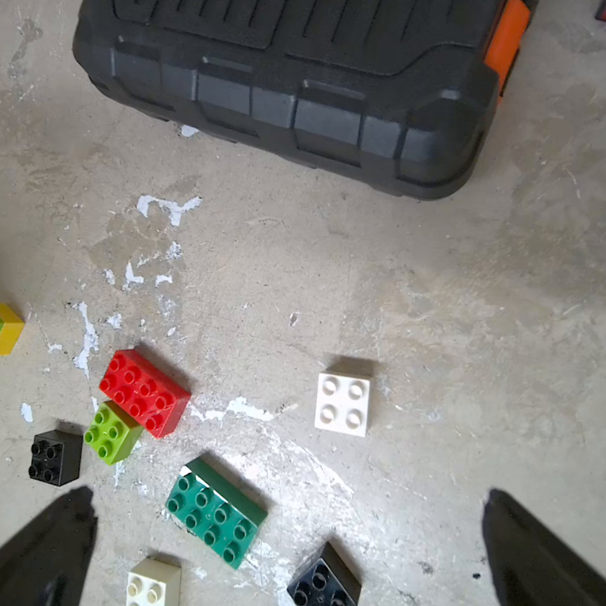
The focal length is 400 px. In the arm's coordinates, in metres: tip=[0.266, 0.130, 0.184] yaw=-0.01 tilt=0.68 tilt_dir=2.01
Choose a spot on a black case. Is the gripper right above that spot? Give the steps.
Black case: pixel (308, 42)
Going straight down, the gripper lands at: (366, 413)
Error right in the picture ≈ -0.020 m
Error up in the picture ≈ 0.187 m
Picture right, in the arm's axes = (cos(yaw), sin(yaw)) = (cos(-0.01), sin(-0.01)) = (1.000, -0.010)
Picture up, in the arm's axes = (-sin(yaw), cos(yaw)) = (0.010, 1.000)
Move = error right × picture right + error up × picture up = -0.020 × (1.000, -0.010) + 0.187 × (0.010, 1.000) = (-0.018, 0.187) m
New position = tip + move = (0.266, 0.130) + (-0.018, 0.187) = (0.248, 0.317) m
Length of the move = √((-0.018)² + 0.187²) = 0.188 m
Lined up (within 0.02 m)? 0.188 ≥ 0.02, so no
